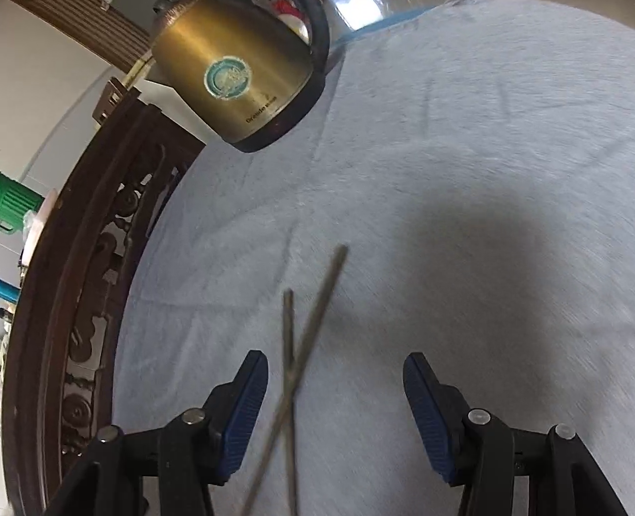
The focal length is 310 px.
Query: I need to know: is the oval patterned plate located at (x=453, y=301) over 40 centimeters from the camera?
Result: Not in the image
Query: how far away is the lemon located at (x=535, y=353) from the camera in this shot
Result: Not in this picture
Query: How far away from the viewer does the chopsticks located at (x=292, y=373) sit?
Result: 20.2 centimeters
